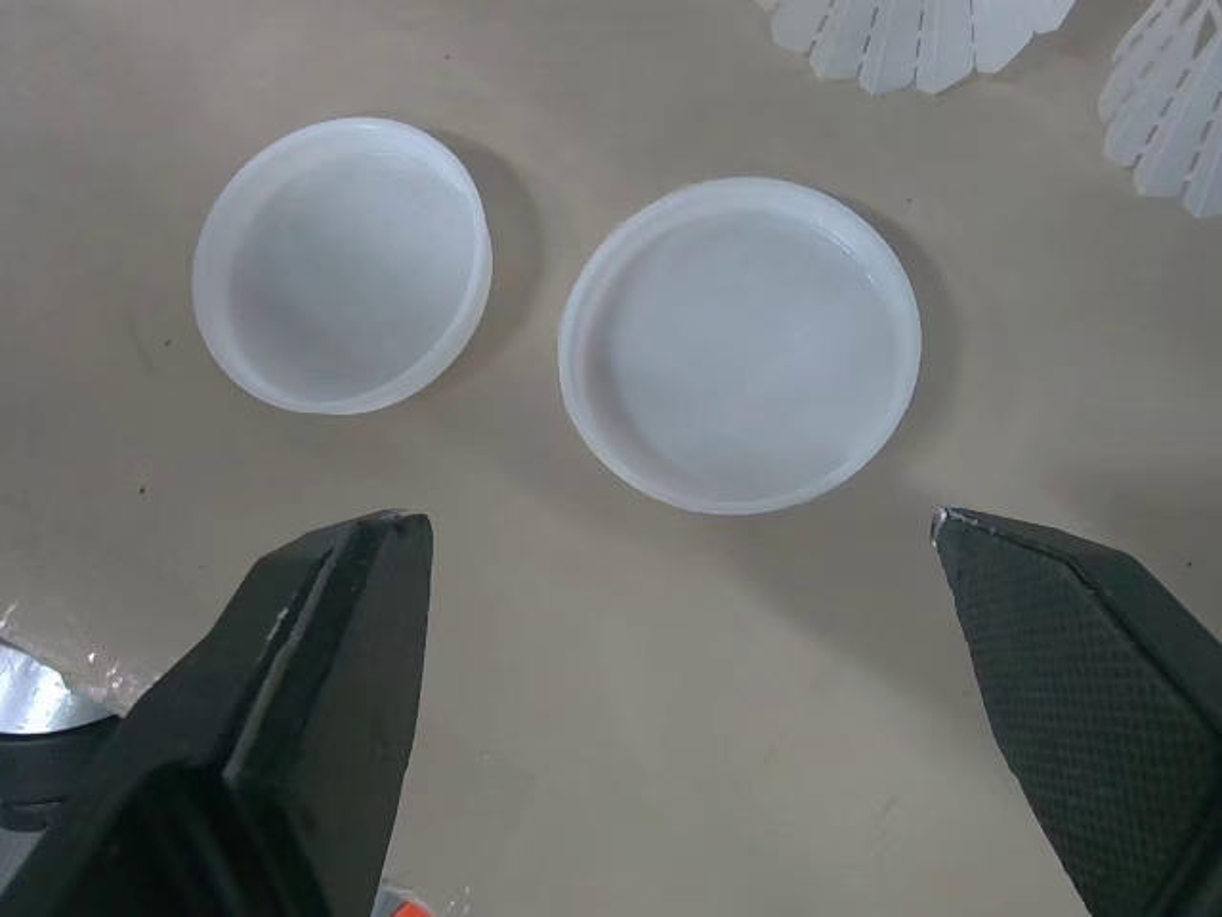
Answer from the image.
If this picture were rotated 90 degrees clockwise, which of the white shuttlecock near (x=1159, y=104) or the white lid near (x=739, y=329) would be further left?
the white lid
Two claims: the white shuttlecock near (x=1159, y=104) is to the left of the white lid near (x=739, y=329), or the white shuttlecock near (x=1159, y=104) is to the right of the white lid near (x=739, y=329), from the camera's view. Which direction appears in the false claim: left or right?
left
